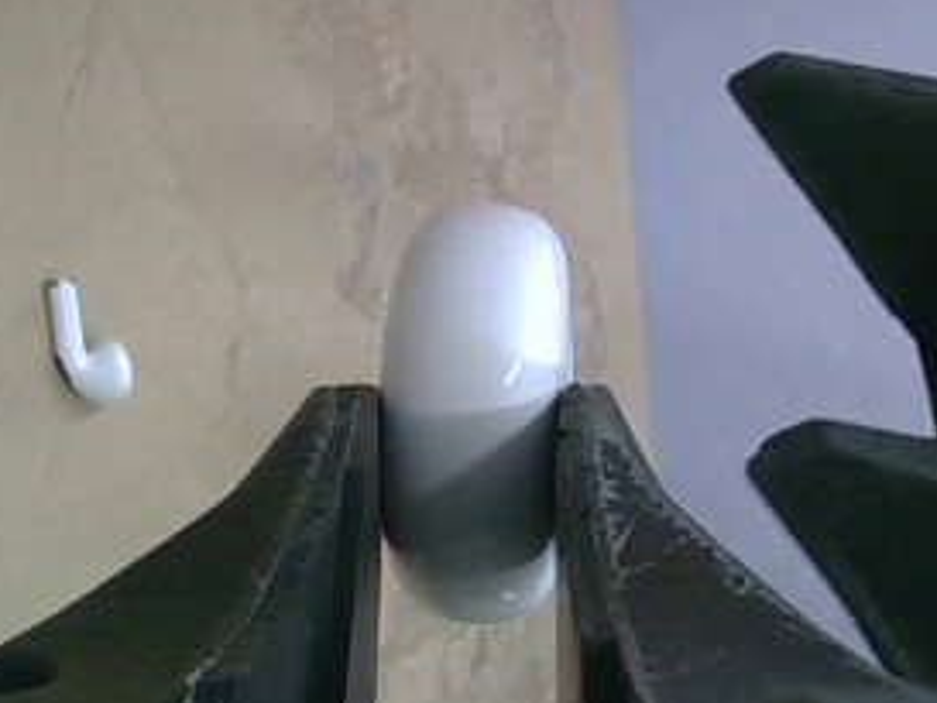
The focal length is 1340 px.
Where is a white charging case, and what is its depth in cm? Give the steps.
Position in the image: (475, 389)
Edge pixels: (478, 204), (478, 622)
Size in pixels = 622 - 204 = 418 px
Actual size: about 4.6 cm
Depth = focal length * actual size / size in pixels = 1340 * 4.6 / 418 = 14.7 cm
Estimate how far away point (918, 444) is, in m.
0.174
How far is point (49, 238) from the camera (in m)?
0.308
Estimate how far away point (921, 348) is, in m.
0.281
